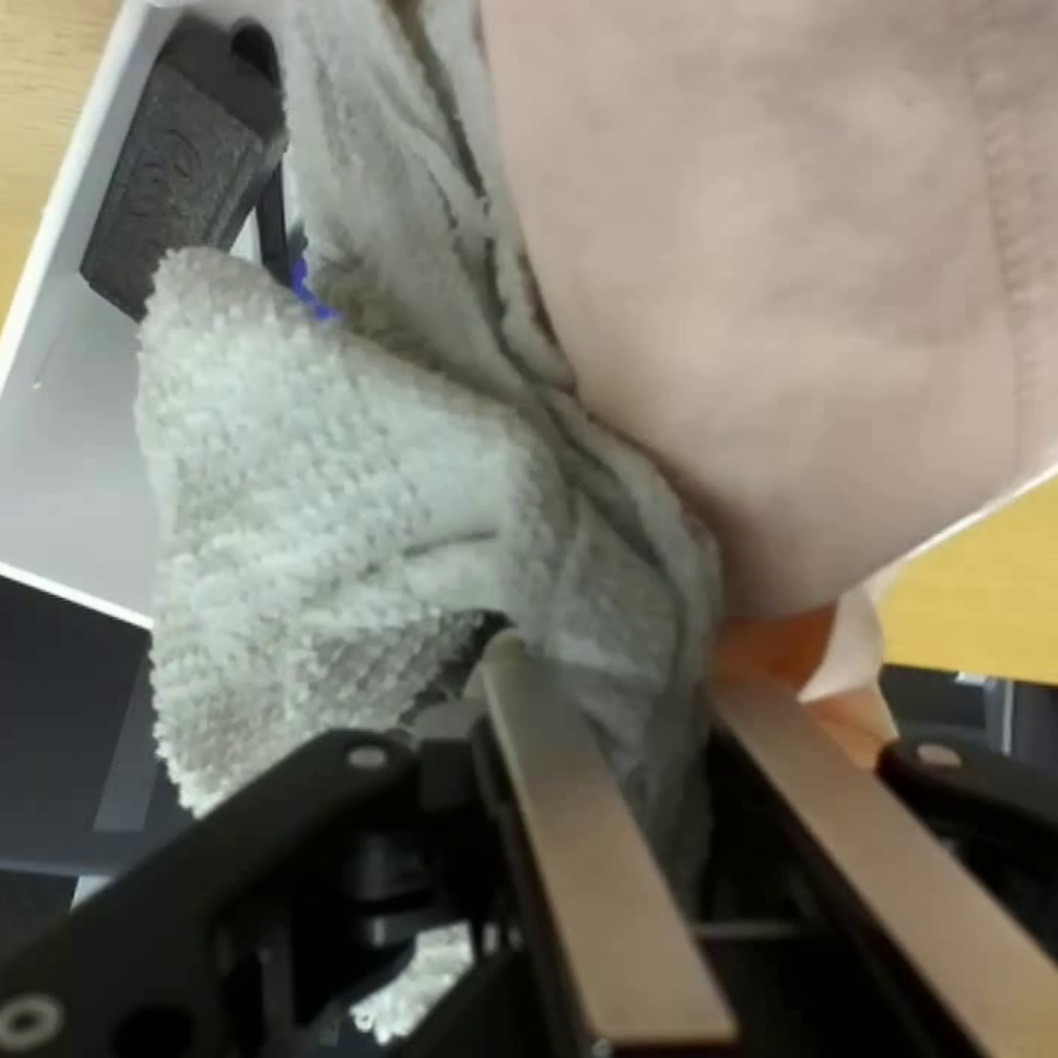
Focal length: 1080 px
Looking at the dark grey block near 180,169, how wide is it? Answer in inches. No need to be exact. Approx. 2 inches
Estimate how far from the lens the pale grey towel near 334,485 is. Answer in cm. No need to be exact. Approx. 14 centimetres
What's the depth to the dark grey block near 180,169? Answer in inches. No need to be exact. Approx. 16 inches
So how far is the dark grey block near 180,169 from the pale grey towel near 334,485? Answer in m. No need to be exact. Approx. 0.31 metres
